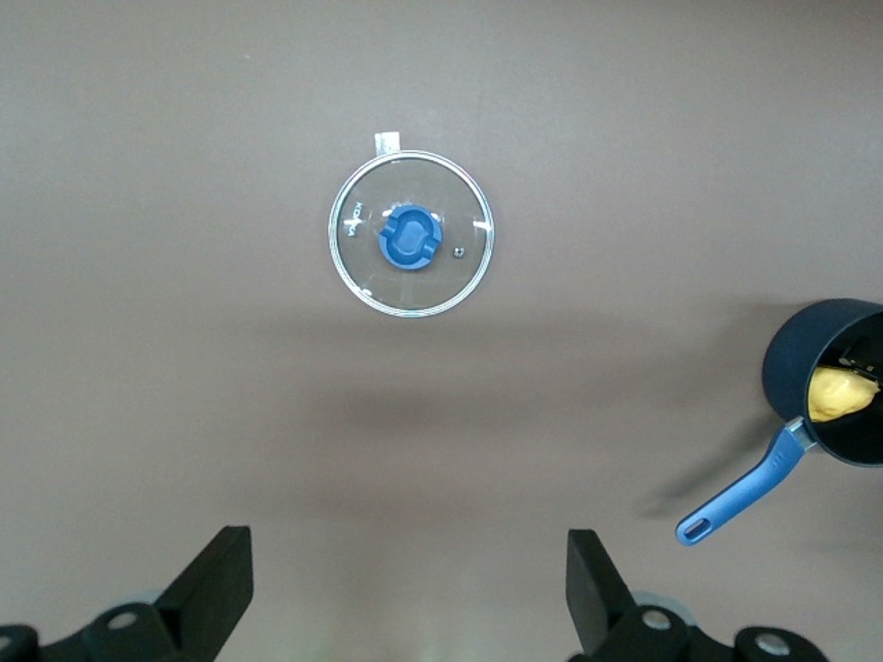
- left/right shift for the lid at pixel [411, 235]: 2.3 centimeters left
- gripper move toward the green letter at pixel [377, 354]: no green letter in this image
